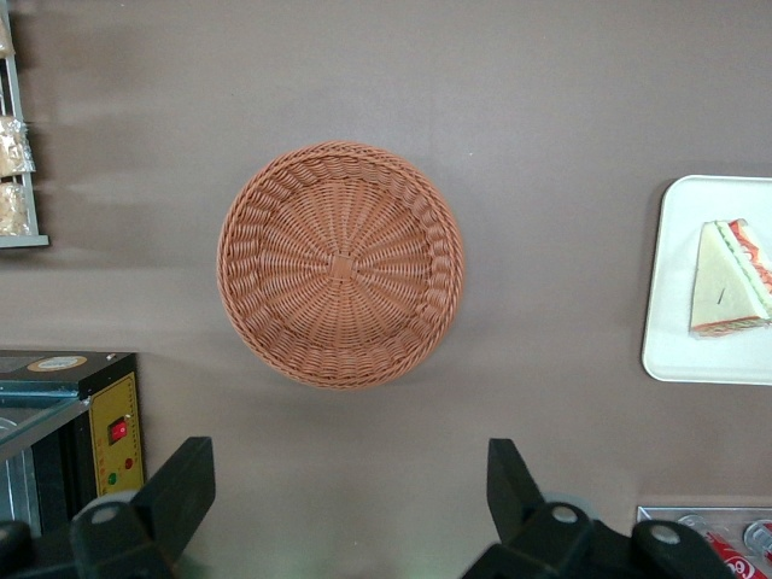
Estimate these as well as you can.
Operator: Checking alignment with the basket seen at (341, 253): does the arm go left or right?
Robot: Left.
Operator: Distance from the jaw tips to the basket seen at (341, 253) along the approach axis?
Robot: 17.2 in.
